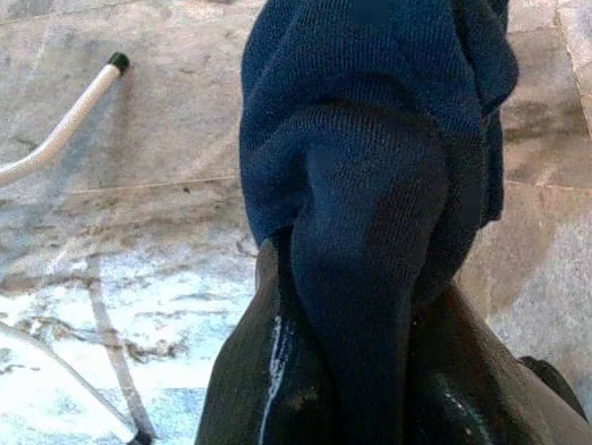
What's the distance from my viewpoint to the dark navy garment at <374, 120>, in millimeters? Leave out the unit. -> 63
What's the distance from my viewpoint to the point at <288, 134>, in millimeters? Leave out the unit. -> 72
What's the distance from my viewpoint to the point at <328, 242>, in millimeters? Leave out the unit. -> 60
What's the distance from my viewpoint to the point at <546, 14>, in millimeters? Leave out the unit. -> 612
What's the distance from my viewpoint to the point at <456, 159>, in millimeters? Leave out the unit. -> 64
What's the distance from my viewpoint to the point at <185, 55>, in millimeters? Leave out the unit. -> 715
